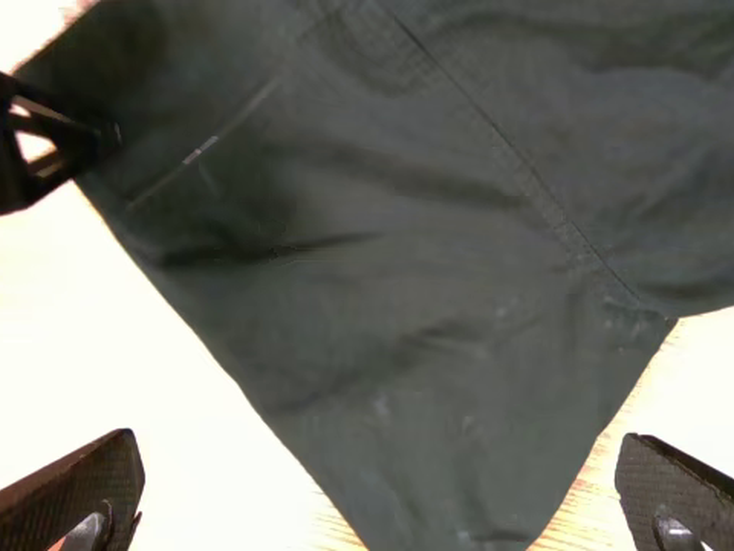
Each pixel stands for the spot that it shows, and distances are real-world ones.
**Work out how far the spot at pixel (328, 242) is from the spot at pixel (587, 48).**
roughly 0.17m

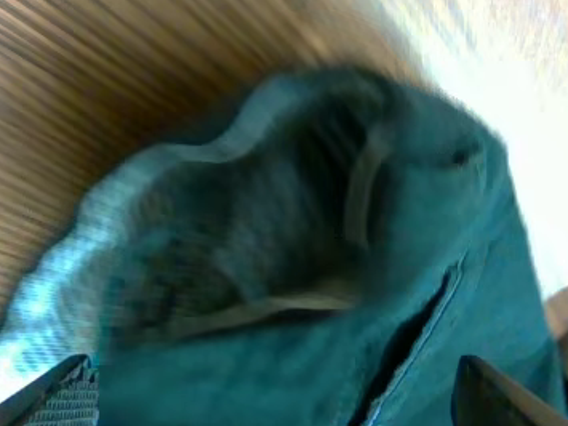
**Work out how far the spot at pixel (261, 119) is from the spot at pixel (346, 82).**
roughly 0.02m

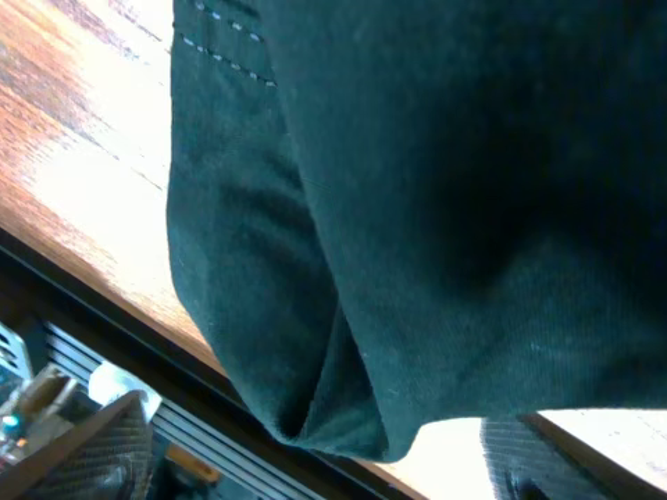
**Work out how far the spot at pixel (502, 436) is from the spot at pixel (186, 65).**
roughly 0.09m

